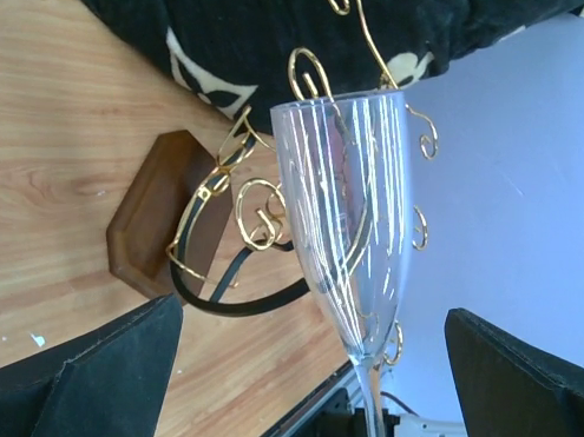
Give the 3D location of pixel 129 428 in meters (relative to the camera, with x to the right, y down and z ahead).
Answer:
(-0.037, 0.048, 0.103)

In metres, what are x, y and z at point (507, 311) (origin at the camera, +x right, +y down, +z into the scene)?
(0.408, 0.176, 0.841)

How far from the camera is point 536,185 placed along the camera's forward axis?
780 millimetres

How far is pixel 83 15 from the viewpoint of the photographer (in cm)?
51.8

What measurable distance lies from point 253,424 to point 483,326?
1.882 ft

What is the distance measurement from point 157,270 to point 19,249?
0.14m

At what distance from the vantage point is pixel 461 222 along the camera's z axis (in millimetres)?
856

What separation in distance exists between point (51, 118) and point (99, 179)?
2.88 inches

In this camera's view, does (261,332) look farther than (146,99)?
Yes

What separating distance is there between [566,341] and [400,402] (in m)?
0.38

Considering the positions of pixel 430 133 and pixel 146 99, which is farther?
pixel 430 133

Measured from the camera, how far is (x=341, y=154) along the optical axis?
18.8 cm

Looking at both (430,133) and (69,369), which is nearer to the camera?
(69,369)

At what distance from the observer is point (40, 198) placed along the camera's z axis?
1.446 ft

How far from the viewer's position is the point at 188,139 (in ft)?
1.98

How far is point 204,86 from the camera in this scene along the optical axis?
56.0 centimetres

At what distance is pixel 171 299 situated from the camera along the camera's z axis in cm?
13.7

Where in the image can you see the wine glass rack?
(157, 212)
